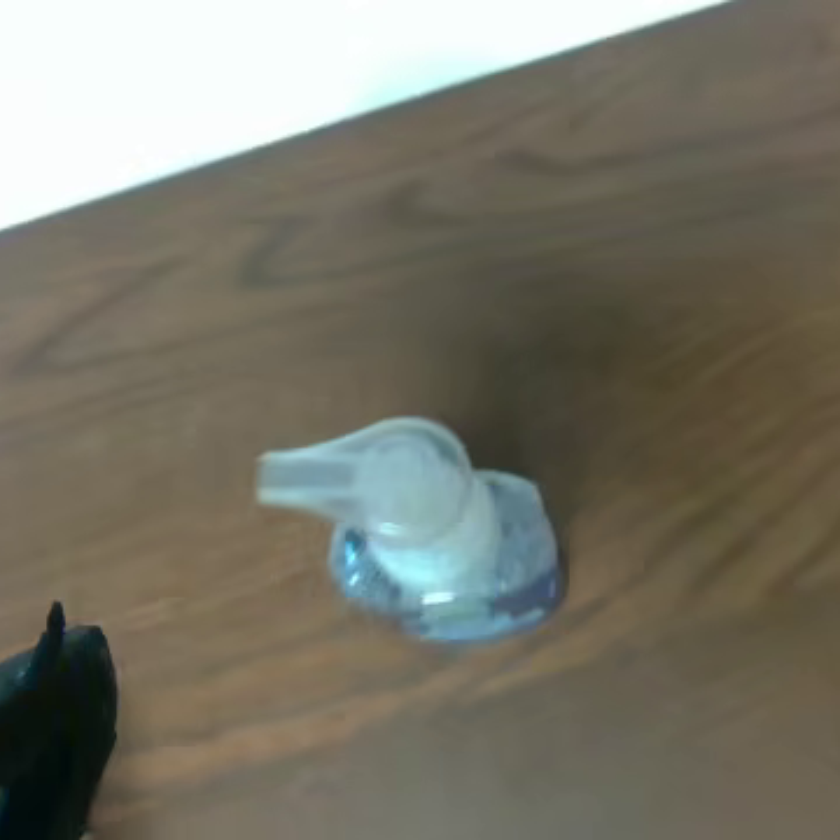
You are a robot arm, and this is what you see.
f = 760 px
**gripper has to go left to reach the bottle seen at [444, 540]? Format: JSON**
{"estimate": true}

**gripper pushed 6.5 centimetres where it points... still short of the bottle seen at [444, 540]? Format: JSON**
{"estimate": true}

